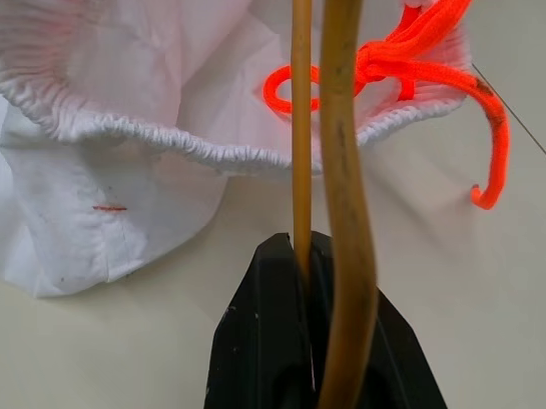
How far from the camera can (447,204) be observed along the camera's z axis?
0.197 m

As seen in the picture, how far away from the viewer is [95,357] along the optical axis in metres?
0.135

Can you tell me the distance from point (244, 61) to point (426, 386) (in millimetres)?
156

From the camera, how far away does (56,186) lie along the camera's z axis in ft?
0.417

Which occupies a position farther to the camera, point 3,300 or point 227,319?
point 3,300

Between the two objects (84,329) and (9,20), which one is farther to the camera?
(84,329)

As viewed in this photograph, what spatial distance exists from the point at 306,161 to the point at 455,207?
0.147 meters

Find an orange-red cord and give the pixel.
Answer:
[413, 56]

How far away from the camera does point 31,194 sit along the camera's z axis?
128 millimetres

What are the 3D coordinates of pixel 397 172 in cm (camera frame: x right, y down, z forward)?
(6.0, -1.5, 19.4)

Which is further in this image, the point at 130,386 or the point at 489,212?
the point at 489,212

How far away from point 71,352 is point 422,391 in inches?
4.81

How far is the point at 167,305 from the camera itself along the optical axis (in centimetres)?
14.3

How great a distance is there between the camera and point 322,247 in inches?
2.91

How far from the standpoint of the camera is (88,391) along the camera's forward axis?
0.132 meters

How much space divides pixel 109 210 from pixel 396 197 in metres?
0.127

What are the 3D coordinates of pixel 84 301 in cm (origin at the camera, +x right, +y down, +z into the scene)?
(-6.8, 3.5, 13.9)

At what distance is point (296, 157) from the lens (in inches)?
3.06
